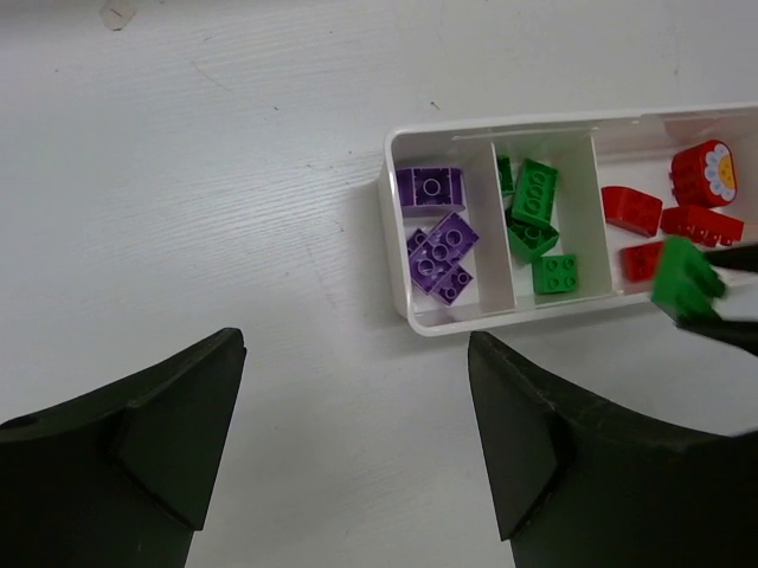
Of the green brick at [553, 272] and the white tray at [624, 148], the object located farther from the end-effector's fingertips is the white tray.
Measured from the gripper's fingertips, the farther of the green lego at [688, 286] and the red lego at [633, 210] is the red lego.
